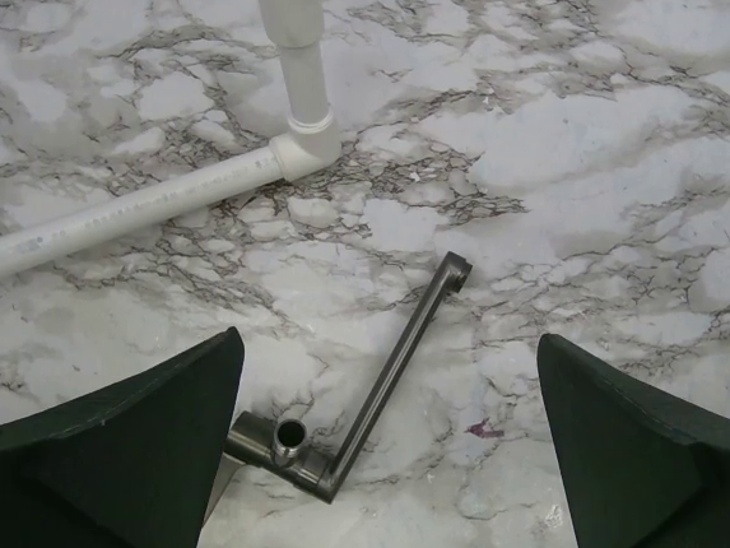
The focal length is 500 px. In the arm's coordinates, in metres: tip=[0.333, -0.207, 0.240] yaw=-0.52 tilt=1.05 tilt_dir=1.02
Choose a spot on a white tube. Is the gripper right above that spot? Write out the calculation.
White tube: at (27, 249)
Spot straight below the gripper: (387, 359)
Gap right in the picture ≈ -0.237 m
Gap up in the picture ≈ 0.070 m
Picture right, in the arm's axes = (cos(yaw), sin(yaw)) = (cos(-0.52), sin(-0.52)) = (0.868, -0.497)
Picture up, in the arm's axes = (-sin(yaw), cos(yaw)) = (0.497, 0.868)
Move = gap right · picture right + gap up · picture up = -0.237 · (0.868, -0.497) + 0.070 · (0.497, 0.868) = (-0.171, 0.179) m
Target = tip + move = (0.333, -0.207) + (-0.171, 0.179) = (0.162, -0.028) m
Length of the move = √((-0.171)² + 0.179²) = 0.248 m
Lined up (within 0.02 m)? 0.248 ≥ 0.02, so no
